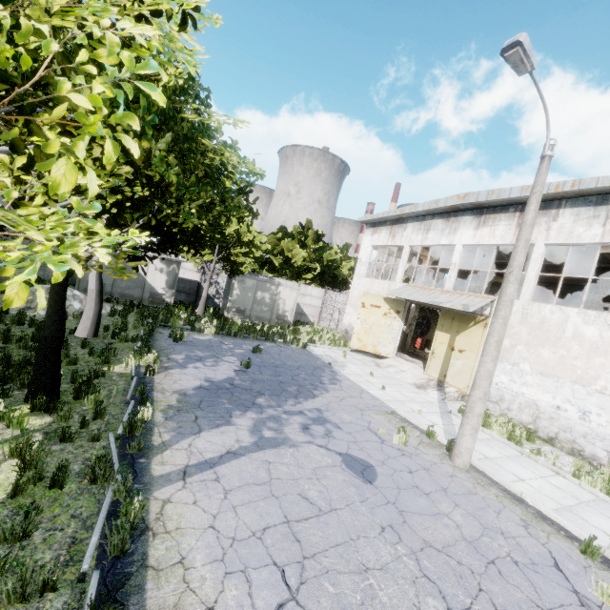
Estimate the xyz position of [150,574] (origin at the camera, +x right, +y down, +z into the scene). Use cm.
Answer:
(-192, 333, 378)

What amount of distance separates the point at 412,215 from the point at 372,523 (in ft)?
63.2

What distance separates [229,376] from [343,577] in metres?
7.56

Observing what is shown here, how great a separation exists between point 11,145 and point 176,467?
5.56 meters

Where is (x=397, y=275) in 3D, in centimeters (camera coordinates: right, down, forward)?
(639, -200, 2098)

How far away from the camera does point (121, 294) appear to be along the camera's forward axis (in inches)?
758

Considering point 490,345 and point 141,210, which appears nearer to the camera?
point 141,210

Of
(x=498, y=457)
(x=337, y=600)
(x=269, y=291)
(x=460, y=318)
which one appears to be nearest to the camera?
(x=337, y=600)

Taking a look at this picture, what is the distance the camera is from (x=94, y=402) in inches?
279

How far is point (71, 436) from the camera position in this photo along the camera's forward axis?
5.72 meters

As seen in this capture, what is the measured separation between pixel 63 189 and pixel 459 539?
25.0 ft

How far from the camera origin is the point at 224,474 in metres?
5.89

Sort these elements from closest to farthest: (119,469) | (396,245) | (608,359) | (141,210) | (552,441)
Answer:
1. (141,210)
2. (119,469)
3. (608,359)
4. (552,441)
5. (396,245)

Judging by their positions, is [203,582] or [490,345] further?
[490,345]

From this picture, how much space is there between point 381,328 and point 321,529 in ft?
52.3

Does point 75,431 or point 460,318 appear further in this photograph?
point 460,318

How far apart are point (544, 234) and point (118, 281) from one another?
75.3ft

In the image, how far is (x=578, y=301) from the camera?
135ft

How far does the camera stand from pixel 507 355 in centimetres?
1386

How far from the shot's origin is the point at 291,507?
543 cm

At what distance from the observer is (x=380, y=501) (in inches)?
243

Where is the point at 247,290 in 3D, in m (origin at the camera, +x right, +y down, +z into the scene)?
(-4.28, -1.10, 22.64)

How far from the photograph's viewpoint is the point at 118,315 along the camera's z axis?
1566 cm
